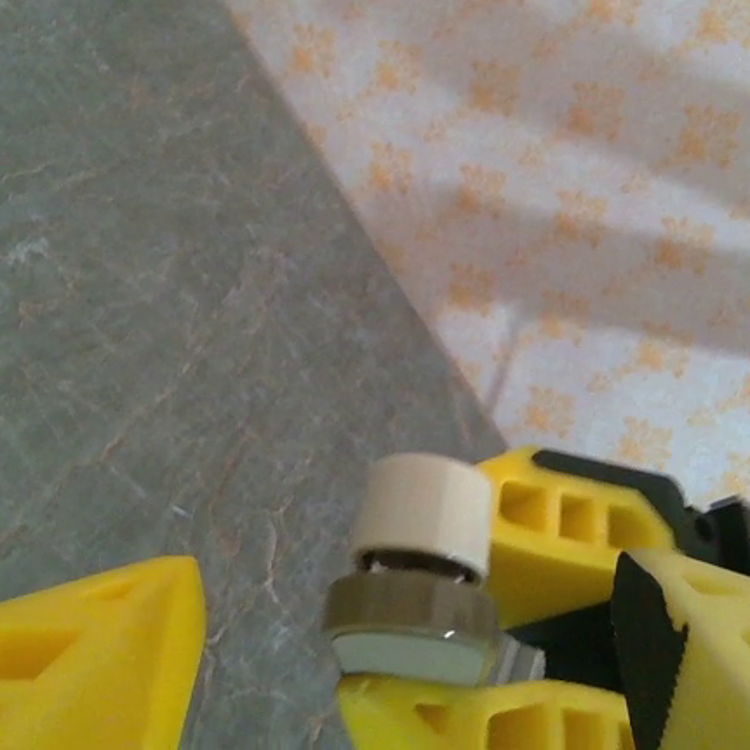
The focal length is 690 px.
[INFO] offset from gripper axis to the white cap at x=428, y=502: 0.003m to the right / 0.003m up
